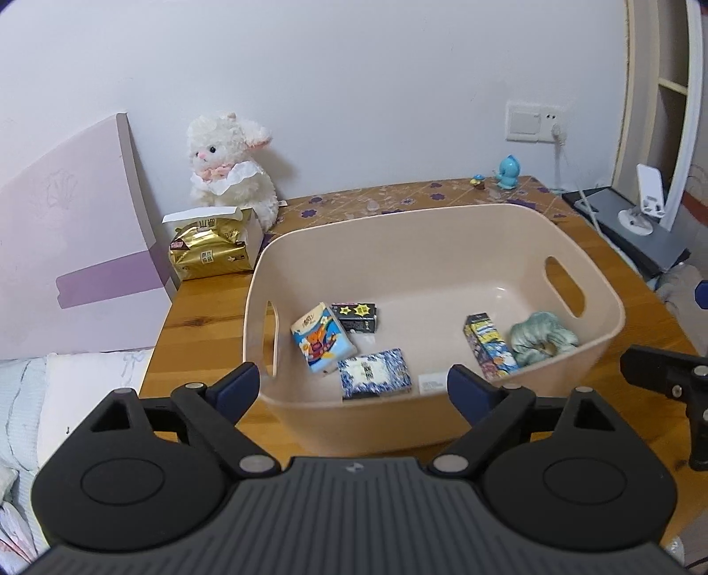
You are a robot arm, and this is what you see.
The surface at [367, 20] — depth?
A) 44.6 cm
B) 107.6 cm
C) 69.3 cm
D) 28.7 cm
A
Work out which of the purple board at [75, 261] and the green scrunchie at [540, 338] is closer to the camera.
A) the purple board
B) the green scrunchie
B
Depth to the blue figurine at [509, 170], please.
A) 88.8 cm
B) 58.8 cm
B
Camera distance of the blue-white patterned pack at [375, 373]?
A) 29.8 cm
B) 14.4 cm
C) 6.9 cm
A
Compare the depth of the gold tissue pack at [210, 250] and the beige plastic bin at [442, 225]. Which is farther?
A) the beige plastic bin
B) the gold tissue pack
B
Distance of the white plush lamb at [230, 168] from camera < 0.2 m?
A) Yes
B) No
B
